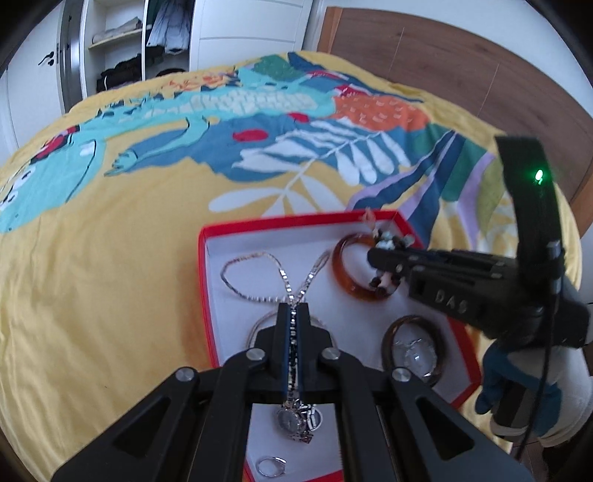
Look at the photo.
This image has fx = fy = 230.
Q: Of the patterned yellow bedspread located at (x=111, y=260) and pixel (x=364, y=89), which lies nearer to the camera?
A: The patterned yellow bedspread located at (x=111, y=260).
Q: Of the silver watch located at (x=291, y=421) and pixel (x=450, y=152), which lies nearer to the camera?
A: The silver watch located at (x=291, y=421).
Q: Of the red box located at (x=203, y=282) and pixel (x=168, y=190), which lies nearer to the camera?
A: The red box located at (x=203, y=282).
Q: Of pixel (x=247, y=101) and pixel (x=128, y=92), which lies nearer to the camera?
A: Pixel (x=247, y=101).
Q: Of pixel (x=105, y=273) and pixel (x=372, y=160), which lies nearer to the camera?
A: Pixel (x=105, y=273).
Q: Pixel (x=168, y=190) and the patterned yellow bedspread located at (x=111, y=260): distance?
A: 4.3 inches.
